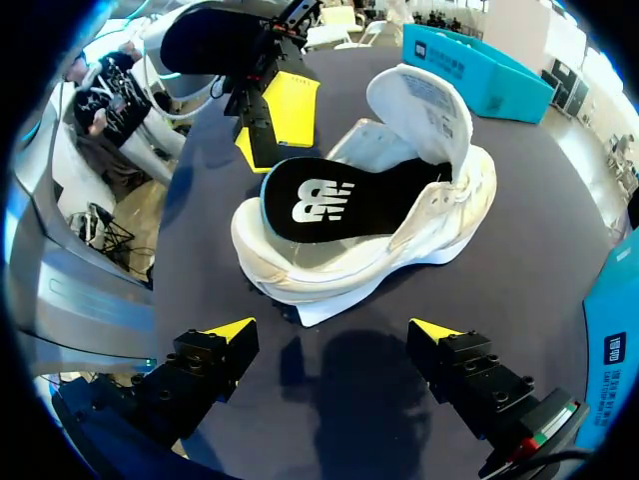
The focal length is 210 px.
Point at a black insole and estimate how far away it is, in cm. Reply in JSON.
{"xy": [362, 202], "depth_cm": 16.4}
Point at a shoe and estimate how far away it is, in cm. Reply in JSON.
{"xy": [320, 279], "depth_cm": 12.0}
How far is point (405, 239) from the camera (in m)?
0.12
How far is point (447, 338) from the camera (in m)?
0.07
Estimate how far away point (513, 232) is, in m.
0.20
